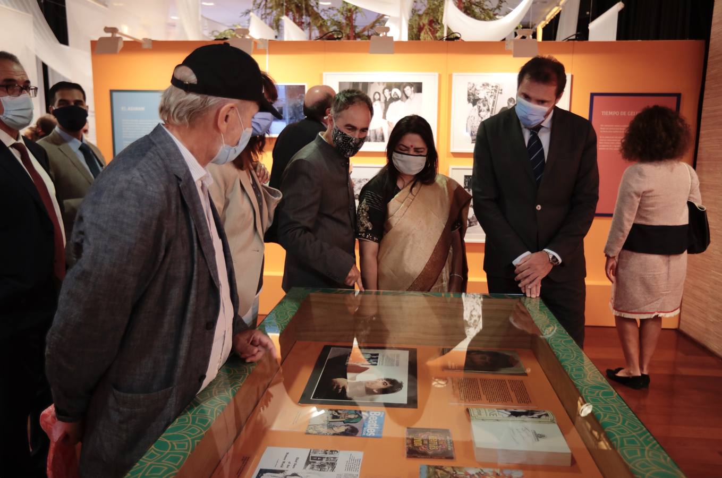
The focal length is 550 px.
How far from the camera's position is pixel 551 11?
5352 millimetres

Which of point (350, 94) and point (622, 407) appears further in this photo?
point (350, 94)

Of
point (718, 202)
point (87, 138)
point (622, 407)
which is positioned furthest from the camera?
point (87, 138)

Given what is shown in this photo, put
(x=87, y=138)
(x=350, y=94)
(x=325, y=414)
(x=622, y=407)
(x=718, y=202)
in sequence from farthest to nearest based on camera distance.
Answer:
1. (x=87, y=138)
2. (x=718, y=202)
3. (x=350, y=94)
4. (x=325, y=414)
5. (x=622, y=407)

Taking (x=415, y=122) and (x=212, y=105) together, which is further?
(x=415, y=122)

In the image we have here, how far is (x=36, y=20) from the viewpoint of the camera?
4816 mm

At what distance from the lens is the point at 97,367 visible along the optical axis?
1.27m

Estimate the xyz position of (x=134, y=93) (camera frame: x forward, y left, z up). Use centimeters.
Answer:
(548, 228, 147)

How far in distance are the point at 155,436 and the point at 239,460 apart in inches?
10.9

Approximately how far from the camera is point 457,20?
4969 millimetres

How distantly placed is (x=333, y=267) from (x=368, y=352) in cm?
72

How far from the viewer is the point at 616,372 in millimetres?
4156

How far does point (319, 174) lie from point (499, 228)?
0.87 meters

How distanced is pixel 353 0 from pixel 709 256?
12.4ft

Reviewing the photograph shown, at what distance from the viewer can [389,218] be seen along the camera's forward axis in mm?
2635

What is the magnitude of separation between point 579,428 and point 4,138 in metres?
2.50

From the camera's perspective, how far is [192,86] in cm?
133

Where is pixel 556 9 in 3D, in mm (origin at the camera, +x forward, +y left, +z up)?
(5281, -1894, 2221)

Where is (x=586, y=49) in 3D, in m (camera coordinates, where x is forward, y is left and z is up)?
(5.12, -2.11, 1.78)

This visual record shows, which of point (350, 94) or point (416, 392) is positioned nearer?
point (416, 392)

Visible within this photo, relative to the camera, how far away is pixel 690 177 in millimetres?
3748

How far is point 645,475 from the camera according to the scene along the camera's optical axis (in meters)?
0.90

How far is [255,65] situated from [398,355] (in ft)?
3.22
